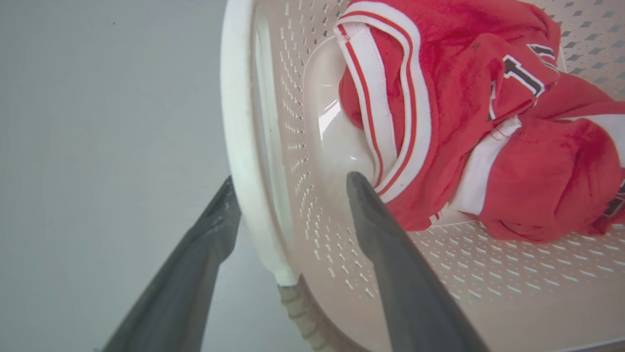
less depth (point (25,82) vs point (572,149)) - Point (572,149)
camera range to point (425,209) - 242 mm
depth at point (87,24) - 303 mm
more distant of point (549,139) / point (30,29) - Point (30,29)
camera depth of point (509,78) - 190 mm
